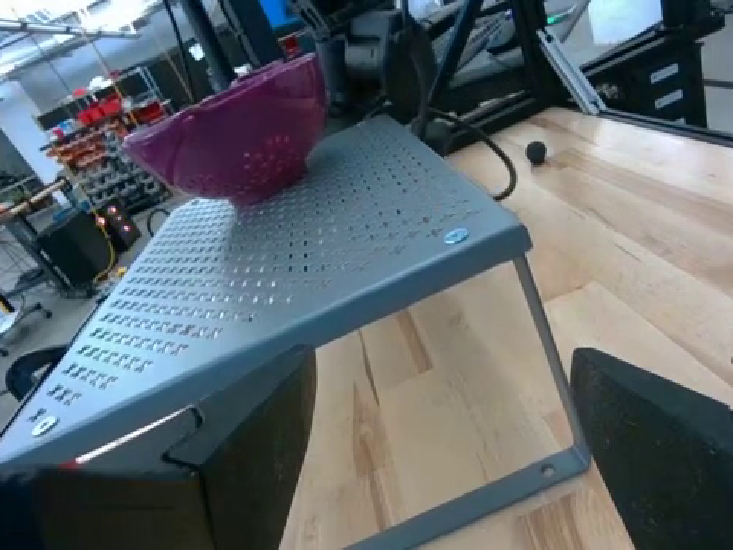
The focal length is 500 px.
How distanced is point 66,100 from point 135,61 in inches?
21.12

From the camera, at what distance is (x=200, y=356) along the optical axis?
0.18m

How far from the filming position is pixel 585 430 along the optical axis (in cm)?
9.6

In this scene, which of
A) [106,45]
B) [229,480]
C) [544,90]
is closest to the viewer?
[229,480]

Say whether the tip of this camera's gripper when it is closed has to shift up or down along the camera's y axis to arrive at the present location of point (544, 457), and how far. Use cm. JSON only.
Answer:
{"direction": "down", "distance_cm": 7.7}

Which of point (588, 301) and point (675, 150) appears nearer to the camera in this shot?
point (588, 301)

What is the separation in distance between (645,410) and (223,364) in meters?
0.14

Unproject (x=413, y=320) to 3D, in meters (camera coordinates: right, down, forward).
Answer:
(0.039, 0.037, 0.403)

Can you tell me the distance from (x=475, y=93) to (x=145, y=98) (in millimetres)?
3298

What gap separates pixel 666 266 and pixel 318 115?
263mm

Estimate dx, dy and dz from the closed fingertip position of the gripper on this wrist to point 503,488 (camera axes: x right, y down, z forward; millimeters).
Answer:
(53, 89, 139)

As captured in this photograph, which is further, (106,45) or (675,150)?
(106,45)

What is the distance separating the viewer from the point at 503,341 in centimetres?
34.0

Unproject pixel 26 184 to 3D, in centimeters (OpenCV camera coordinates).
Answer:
(-239.1, -64.1, 363.5)

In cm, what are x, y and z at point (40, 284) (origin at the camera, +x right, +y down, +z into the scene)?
(-217.7, 6.7, 343.9)

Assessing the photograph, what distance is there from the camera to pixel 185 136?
0.29m

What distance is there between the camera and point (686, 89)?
79.0 cm

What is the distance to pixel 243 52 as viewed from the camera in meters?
0.68

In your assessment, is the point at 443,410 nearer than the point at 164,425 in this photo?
No

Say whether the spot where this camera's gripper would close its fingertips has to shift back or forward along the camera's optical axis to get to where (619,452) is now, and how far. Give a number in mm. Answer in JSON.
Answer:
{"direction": "back", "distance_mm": 24}

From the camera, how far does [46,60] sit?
3475mm

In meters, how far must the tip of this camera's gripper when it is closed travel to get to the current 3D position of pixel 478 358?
0.24

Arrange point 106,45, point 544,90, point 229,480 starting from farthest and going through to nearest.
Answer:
point 106,45 > point 544,90 > point 229,480

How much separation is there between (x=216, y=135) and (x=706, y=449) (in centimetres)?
28.5

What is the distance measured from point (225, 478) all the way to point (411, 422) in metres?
0.26

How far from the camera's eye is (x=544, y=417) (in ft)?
0.90

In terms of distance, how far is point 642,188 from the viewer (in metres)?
0.43
